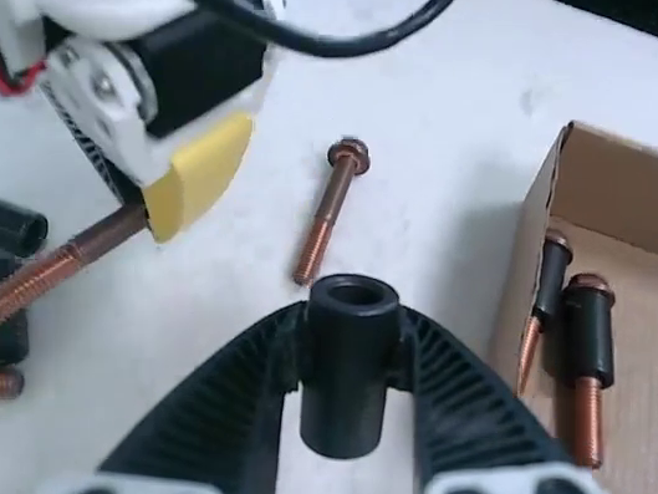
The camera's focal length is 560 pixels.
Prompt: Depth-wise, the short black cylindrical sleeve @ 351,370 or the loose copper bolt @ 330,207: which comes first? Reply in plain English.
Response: Between the loose copper bolt @ 330,207 and the short black cylindrical sleeve @ 351,370, the nearer to the camera turns out to be the short black cylindrical sleeve.

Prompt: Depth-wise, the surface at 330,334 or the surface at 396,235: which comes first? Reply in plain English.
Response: Between the surface at 396,235 and the surface at 330,334, the nearer to the camera turns out to be the surface at 330,334.

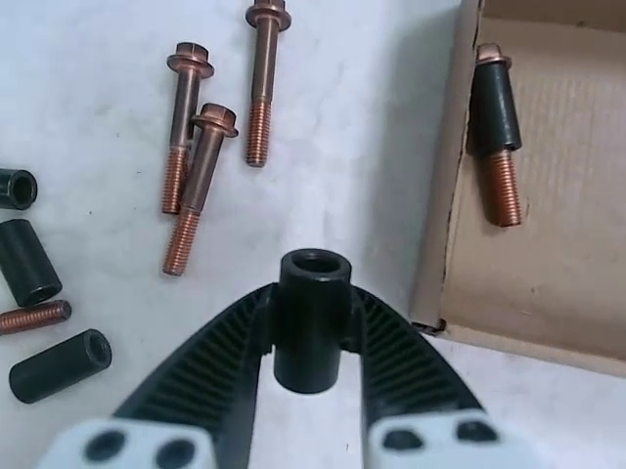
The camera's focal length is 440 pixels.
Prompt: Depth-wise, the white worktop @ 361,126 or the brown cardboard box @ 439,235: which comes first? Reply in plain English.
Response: Between the brown cardboard box @ 439,235 and the white worktop @ 361,126, the nearer to the camera turns out to be the brown cardboard box.

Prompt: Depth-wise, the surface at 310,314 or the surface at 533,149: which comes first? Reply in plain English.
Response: Between the surface at 533,149 and the surface at 310,314, the nearer to the camera turns out to be the surface at 310,314.

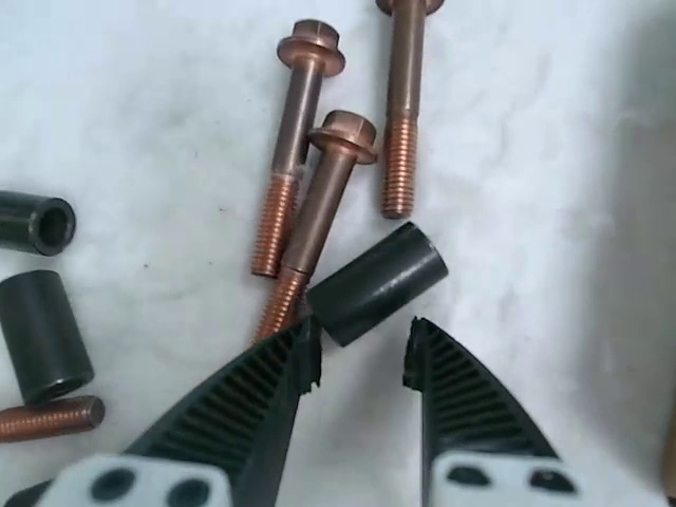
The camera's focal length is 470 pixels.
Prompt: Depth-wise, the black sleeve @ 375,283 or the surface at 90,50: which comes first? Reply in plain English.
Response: Between the surface at 90,50 and the black sleeve @ 375,283, the nearer to the camera turns out to be the black sleeve @ 375,283.

